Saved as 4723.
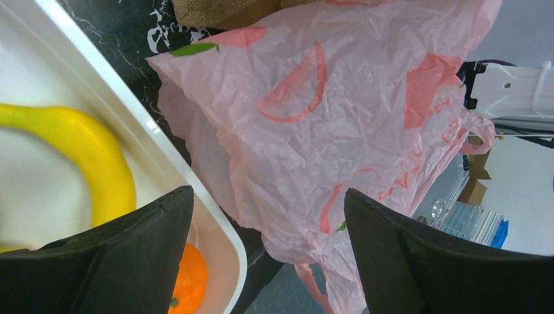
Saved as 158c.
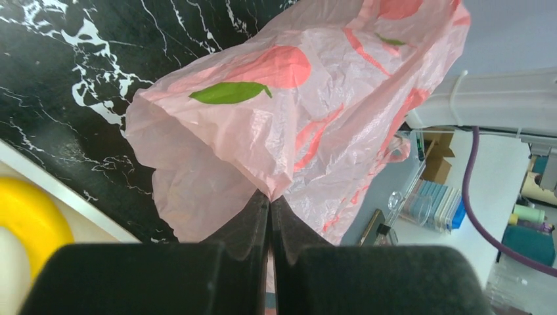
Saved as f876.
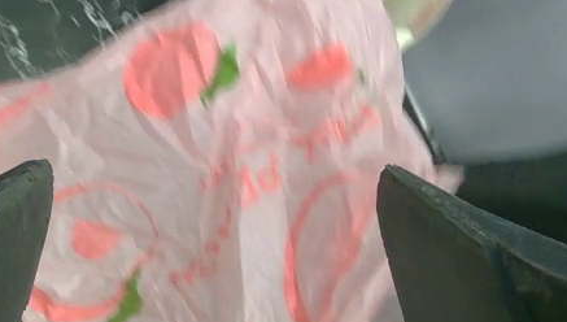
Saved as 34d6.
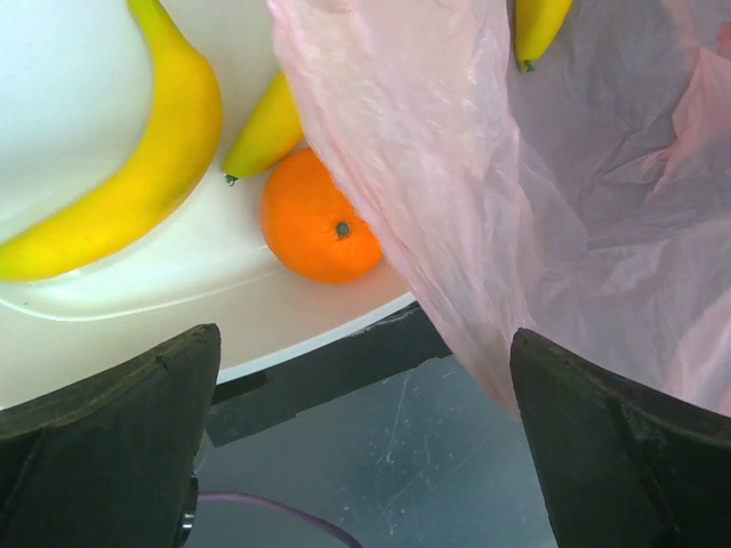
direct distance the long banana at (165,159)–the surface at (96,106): 5 cm
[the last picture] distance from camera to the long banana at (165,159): 24 cm
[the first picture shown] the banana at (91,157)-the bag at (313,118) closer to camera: The bag
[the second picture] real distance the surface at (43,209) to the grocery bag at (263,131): 21 cm
